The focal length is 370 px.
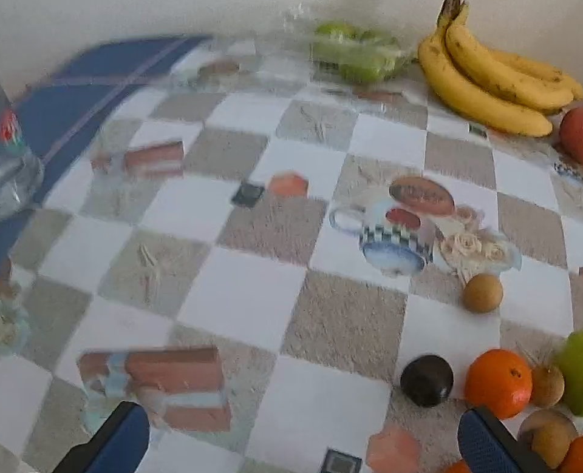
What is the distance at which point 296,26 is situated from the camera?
1.488 feet

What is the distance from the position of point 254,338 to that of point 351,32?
0.408 m

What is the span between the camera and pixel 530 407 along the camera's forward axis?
17.6 cm

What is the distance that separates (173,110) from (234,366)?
0.273 meters

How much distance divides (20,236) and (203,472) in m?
0.255

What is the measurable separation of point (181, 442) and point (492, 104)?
1.338 ft

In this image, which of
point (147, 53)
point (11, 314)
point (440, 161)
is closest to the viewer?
point (11, 314)

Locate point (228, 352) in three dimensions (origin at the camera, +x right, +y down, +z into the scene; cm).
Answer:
(-3.6, 6.6, 20.5)

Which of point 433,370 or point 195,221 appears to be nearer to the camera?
point 433,370

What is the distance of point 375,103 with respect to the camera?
36.7cm

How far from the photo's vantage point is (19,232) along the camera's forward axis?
10.69 inches

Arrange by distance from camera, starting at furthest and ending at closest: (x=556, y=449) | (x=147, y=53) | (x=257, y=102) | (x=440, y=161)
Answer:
(x=147, y=53)
(x=257, y=102)
(x=440, y=161)
(x=556, y=449)

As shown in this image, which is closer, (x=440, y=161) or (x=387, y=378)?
(x=387, y=378)

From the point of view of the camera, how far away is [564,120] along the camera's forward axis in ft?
1.099

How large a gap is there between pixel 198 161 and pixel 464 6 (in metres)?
0.352

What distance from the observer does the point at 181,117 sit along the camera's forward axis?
34.7 centimetres

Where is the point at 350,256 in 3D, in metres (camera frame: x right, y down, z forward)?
(0.040, 0.013, 0.248)

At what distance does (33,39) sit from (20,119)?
13.92 inches

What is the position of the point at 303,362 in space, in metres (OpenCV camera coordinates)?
(0.007, 0.070, 0.201)

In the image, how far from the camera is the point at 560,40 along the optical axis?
1.167ft

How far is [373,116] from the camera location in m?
0.349

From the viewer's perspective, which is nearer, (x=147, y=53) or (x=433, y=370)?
(x=433, y=370)

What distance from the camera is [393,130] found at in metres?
0.336
